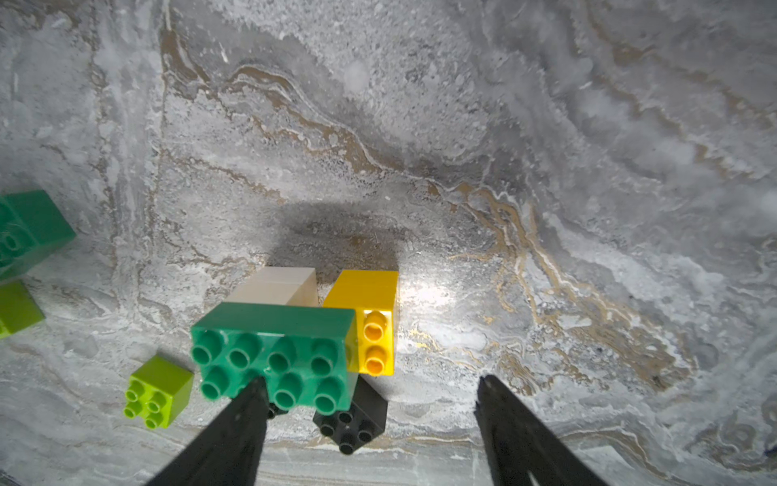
- the dark-green brick located at (275, 357) distance from lens (inches): 4
